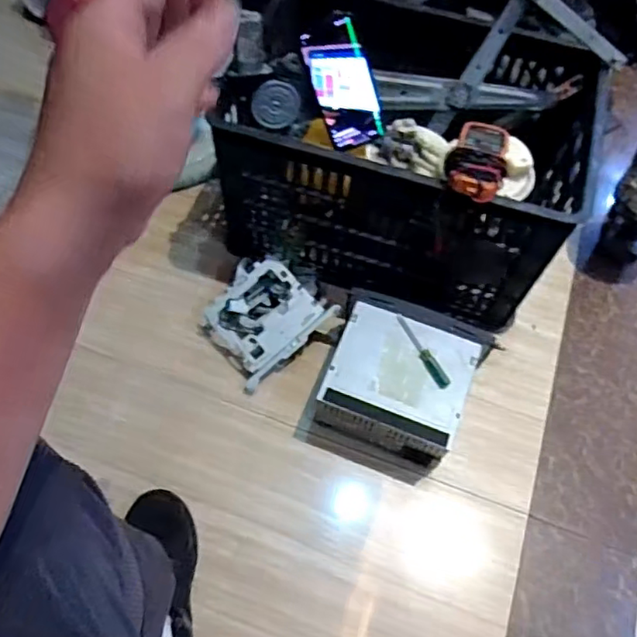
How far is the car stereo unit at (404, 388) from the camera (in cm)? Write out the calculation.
Edge pixels: (329, 358), (463, 412)
Actual size across the line of sight ≈ 20.2 cm
Size in the image = √((463 − 329)² + (412 − 358)²) = 144 px
Focal length ≈ 600 px
Depth = focal length × actual size / size in the image = 600 × 20.2 / 144 = 84.2 cm
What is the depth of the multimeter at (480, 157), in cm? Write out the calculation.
Edge pixels: (476, 121), (476, 203)
Actual size across the line of sight ≈ 9.9 cm
Size in the image = 203 − 121 = 82 px
Depth = focal length × actual size / size in the image = 600 × 9.9 / 82 = 72.4 cm
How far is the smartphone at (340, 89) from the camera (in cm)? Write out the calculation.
Edge pixels: (322, 21), (366, 144)
Actual size across the line of sight ≈ 17.7 cm
Size in the image = √((366 − 322)² + (144 − 21)²) = 131 px
Depth = focal length × actual size / size in the image = 600 × 17.7 / 131 = 81.1 cm
